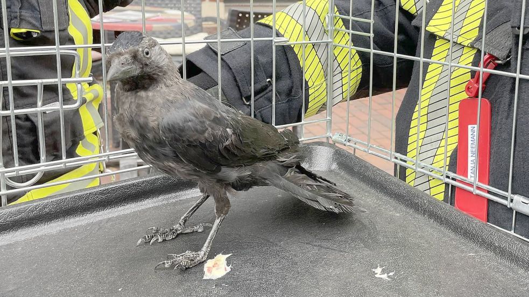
> How far does the red carabiner clip located at <475, 80> lie from the point of view of this shot?
0.819 m.
> For the surface at <289, 101> and the red object in background located at <472, 144>, whose distance to the camera is larger?
The surface at <289, 101>.
> Guess how far the surface at <493, 113> is from the lens.
0.815 m.
